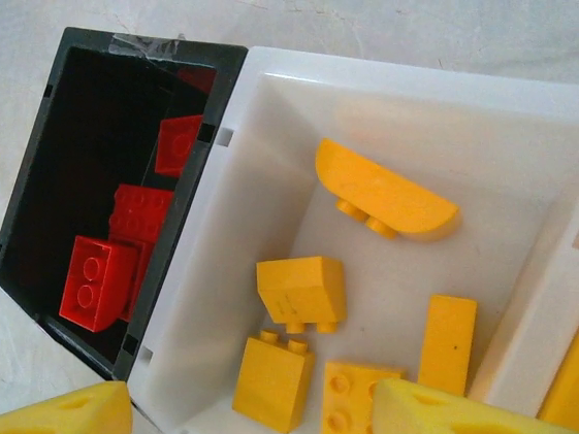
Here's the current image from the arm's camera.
Query: If you removed whichever of the small red studded plastic brick seen at column 141, row 206 or the yellow lego seen at column 380, row 198 is further right in the image, which would remain?
Result: the small red studded plastic brick
Query: Suppose a person claims the yellow lego seen at column 380, row 198 is farther from the lens than the small red studded plastic brick seen at column 141, row 206. Is that person wrong or right?
Result: wrong
Query: After a horizontal flip of the picture, which one should I tell a viewer is the leftmost, the red lego seen at column 102, row 265 or the yellow lego seen at column 380, row 198?
Result: the yellow lego
Query: Viewing this photo on a small screen that starts at the top and scrolls down, which of the yellow lego seen at column 380, row 198 or the red lego seen at column 102, row 265 comes into view first?
Result: the yellow lego
Query: If this photo were flipped horizontally, would the red lego seen at column 102, row 265 appear on the left or right side of the gripper?
Result: right
